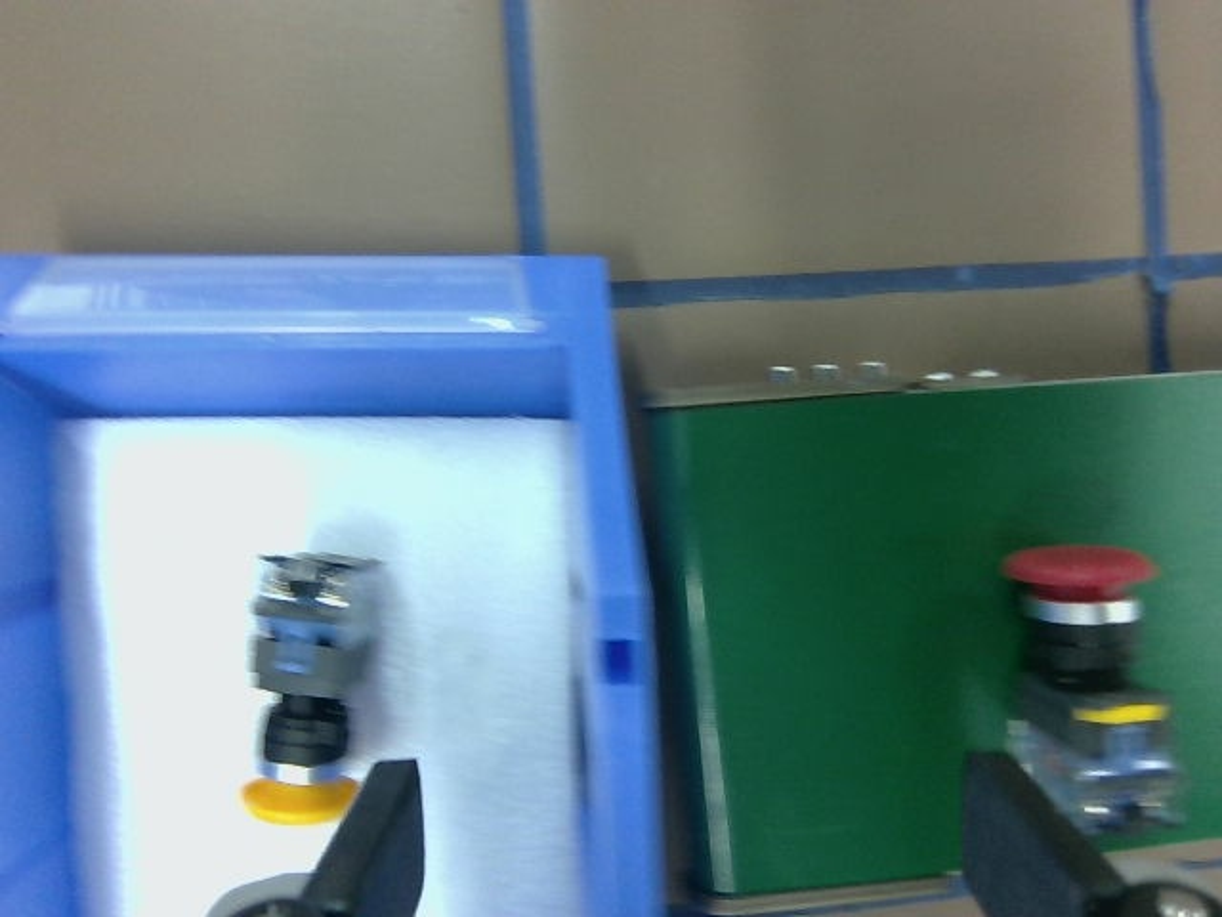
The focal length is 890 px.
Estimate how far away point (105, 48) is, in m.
0.32
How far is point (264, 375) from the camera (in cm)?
27.5
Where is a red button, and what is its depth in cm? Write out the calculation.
Position in the image: (1062, 572)
Edge pixels: (1005, 573), (1156, 573)
Size in the image = 1156 - 1005 = 151 px
Physical size ≈ 4.6 cm
Depth = focal length · physical size / size in the image = 890 · 4.6 / 151 = 27.1 cm
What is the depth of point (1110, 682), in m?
0.26
